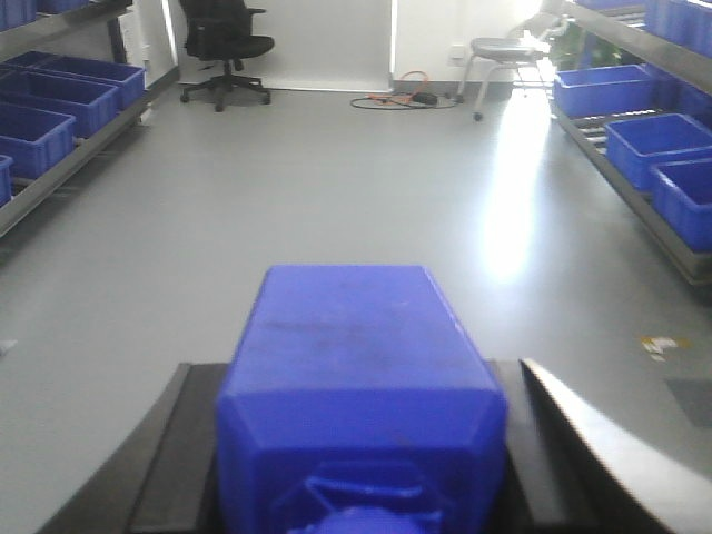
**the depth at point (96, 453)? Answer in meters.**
about 1.32 m

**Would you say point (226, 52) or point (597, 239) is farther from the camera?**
point (226, 52)

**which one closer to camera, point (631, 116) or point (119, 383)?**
point (119, 383)

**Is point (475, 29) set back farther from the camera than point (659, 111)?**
yes

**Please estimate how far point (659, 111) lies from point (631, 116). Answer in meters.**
about 0.13 m

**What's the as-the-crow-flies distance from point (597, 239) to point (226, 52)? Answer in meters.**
about 2.59 m

